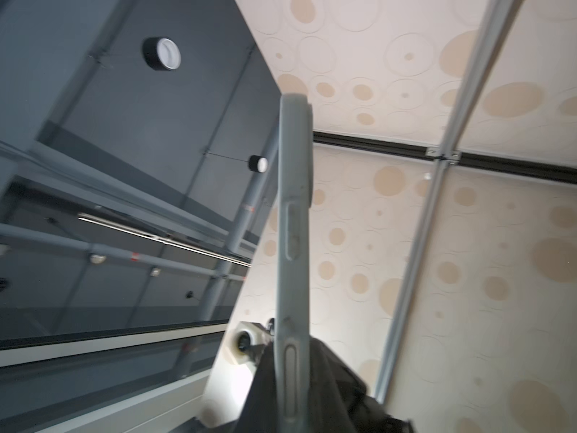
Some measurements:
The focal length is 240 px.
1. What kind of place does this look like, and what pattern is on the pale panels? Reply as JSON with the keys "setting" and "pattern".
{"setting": "indoors", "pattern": "circles and dots"}
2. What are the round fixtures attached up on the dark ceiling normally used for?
They are normally used to light up the room.
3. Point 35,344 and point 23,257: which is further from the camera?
point 23,257
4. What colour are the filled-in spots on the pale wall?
Beige or light tan
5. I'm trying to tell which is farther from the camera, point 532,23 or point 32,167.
point 32,167
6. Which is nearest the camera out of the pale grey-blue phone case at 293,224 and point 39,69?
pale grey-blue phone case at 293,224
